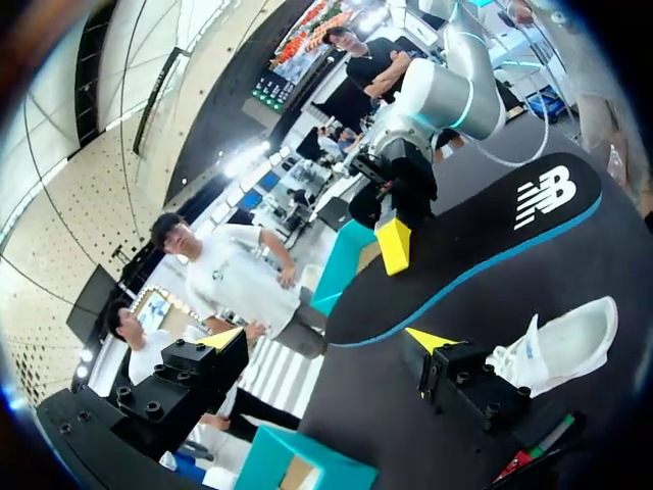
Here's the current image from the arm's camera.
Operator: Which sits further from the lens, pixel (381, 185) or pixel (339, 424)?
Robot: Pixel (339, 424)
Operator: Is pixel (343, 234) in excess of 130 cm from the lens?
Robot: No
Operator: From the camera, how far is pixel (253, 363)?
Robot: 326.0 cm
